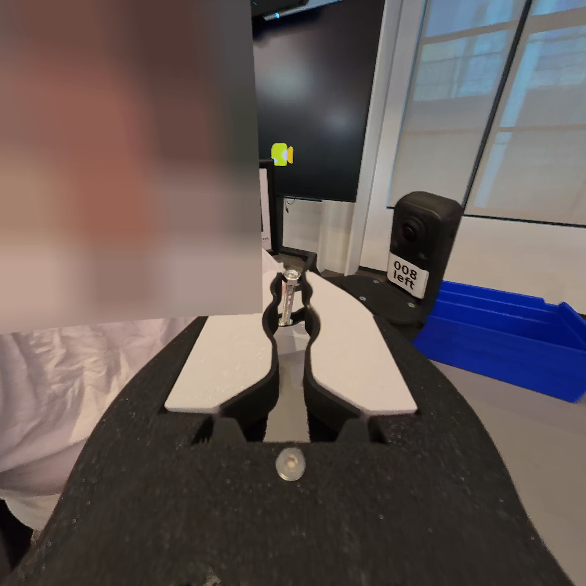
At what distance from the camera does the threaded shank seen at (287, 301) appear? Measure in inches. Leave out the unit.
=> 6.0
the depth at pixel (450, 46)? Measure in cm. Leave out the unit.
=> 206.3
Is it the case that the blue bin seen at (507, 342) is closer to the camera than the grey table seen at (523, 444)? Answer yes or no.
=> no
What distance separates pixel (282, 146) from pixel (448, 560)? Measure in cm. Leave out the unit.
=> 192.3
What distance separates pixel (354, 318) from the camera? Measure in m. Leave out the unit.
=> 0.093
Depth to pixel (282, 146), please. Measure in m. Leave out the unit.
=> 1.659
